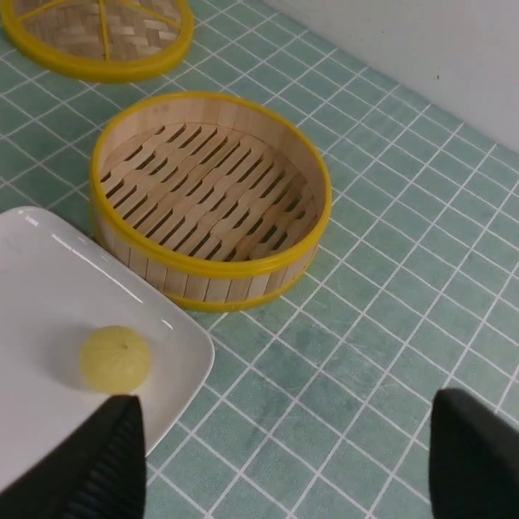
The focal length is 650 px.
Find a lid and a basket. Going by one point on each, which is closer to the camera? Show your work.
Lid: pixel (103, 40), depth ≈ 74.6 cm
Basket: pixel (208, 177), depth ≈ 65.1 cm
Compare the depths: 65.1 < 74.6
Answer: basket
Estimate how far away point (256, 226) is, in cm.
62.7
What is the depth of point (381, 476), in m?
0.527
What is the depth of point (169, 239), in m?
0.592
